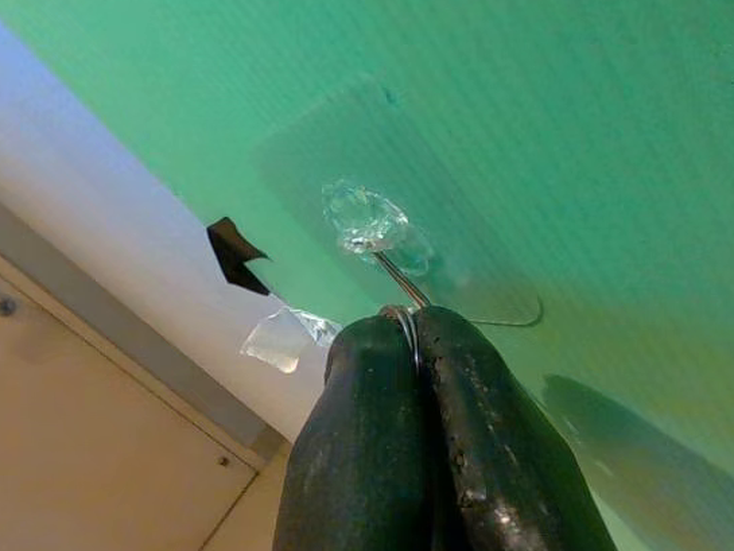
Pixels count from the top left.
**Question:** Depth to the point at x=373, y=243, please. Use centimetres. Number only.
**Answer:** 11.3

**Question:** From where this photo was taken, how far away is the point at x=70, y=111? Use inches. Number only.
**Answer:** 7.3

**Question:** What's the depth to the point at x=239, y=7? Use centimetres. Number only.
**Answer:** 8.5

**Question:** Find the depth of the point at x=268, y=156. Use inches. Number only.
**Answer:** 4.6

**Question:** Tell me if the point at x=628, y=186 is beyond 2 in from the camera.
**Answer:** yes

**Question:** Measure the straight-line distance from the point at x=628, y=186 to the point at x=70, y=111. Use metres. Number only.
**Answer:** 0.186

